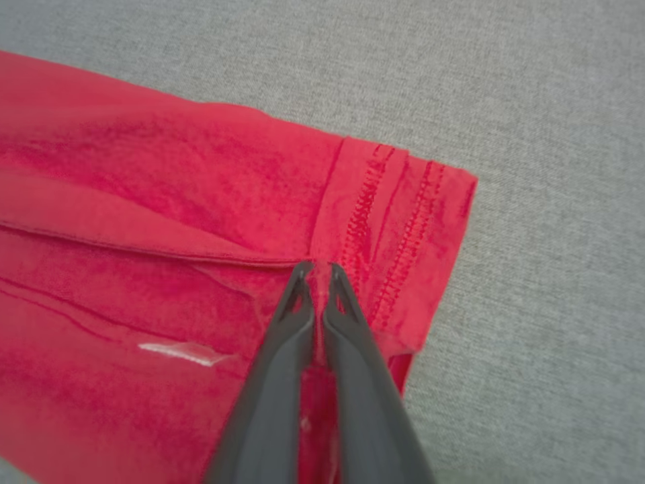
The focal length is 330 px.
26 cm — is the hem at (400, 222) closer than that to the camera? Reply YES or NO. YES
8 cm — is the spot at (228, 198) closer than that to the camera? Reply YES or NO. NO
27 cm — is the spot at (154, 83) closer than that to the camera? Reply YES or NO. YES
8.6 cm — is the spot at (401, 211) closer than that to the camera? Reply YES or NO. NO
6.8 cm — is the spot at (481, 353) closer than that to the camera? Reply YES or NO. NO
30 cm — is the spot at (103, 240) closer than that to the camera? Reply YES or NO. YES
